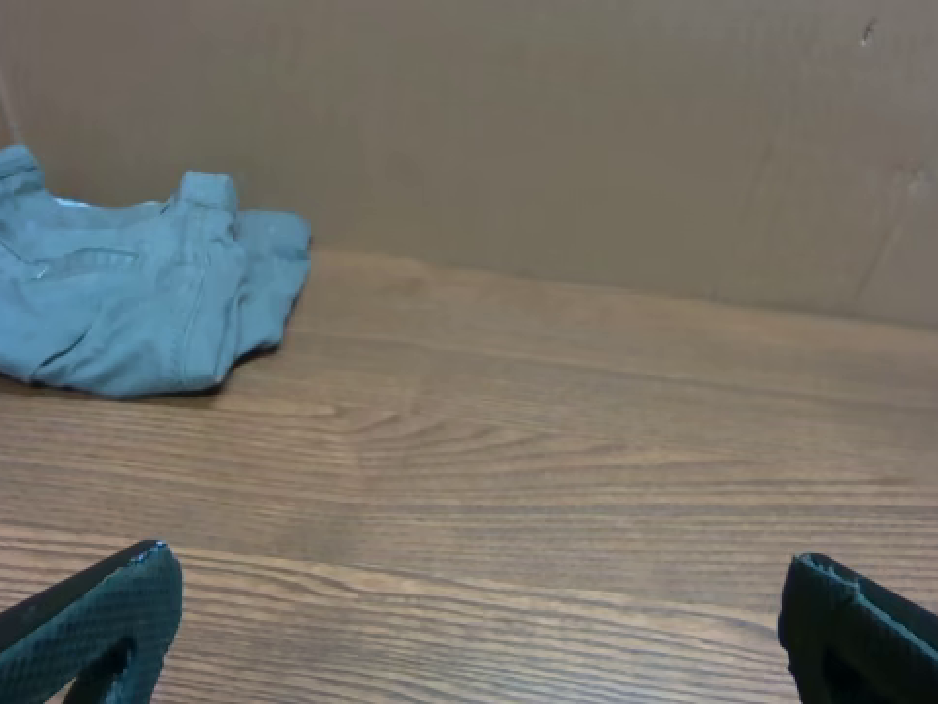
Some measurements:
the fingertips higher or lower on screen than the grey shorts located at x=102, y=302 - lower
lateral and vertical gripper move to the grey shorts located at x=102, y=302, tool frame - left: 10 inches, down: 3 inches
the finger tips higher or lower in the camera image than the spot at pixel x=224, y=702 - higher
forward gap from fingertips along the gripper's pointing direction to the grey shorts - 12 inches
